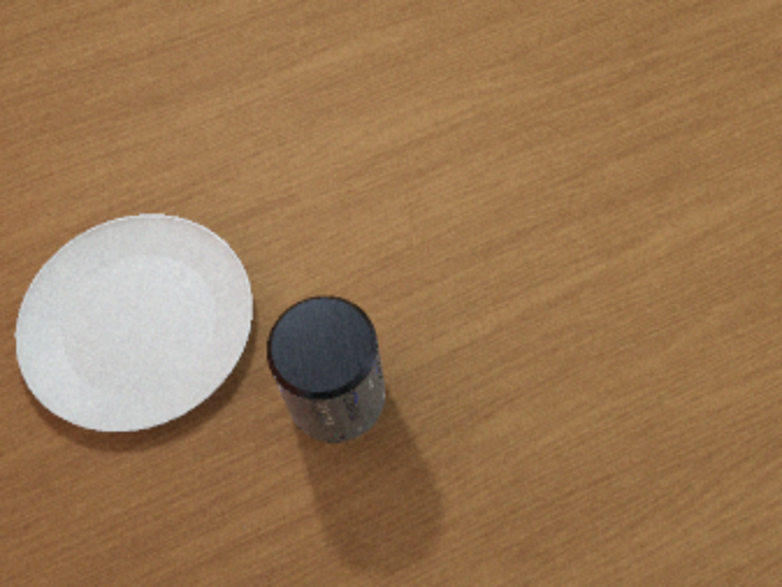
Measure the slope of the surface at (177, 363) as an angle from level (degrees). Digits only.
1
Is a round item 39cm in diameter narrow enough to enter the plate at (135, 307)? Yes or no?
no
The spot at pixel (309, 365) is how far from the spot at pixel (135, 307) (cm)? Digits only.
21
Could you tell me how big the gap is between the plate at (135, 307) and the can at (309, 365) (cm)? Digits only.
4
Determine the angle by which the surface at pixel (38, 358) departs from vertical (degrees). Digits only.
67
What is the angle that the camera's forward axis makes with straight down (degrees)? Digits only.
24
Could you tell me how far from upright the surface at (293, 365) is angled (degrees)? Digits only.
89
